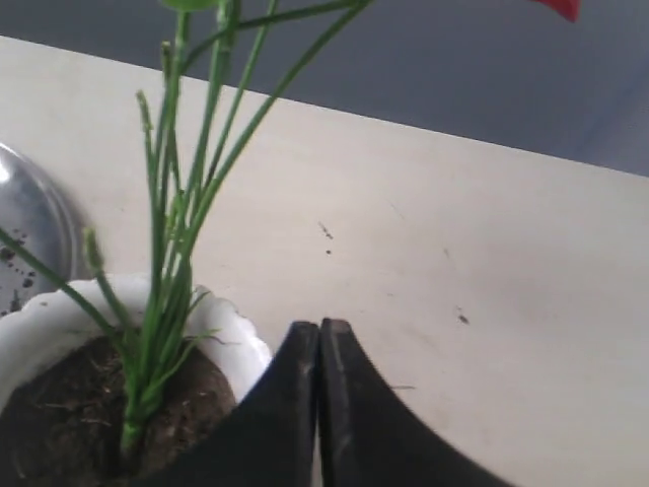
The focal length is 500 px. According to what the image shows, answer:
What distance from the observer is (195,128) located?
43.4 centimetres

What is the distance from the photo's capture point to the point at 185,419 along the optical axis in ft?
0.709

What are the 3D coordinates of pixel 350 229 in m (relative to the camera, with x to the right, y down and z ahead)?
(0.023, 0.008, 0.415)

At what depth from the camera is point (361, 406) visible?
0.260 ft

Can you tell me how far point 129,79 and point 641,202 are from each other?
0.596 metres

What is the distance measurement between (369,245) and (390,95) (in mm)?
469

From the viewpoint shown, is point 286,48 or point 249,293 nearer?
point 249,293

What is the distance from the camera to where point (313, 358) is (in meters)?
0.095

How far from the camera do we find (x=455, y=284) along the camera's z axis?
415 mm

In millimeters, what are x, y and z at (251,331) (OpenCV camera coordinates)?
(-31, 49, 220)

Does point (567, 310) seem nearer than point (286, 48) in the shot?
Yes

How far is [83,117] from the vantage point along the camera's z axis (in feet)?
1.311

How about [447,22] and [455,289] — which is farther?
[447,22]

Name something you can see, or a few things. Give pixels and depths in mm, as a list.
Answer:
- dark soil (71, 411): 207 mm
- white scalloped pot (241, 344): 218 mm

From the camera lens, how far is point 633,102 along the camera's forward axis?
0.827 m

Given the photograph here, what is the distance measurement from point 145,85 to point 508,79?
1.899 feet

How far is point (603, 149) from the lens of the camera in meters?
0.899

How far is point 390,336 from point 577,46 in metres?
0.622
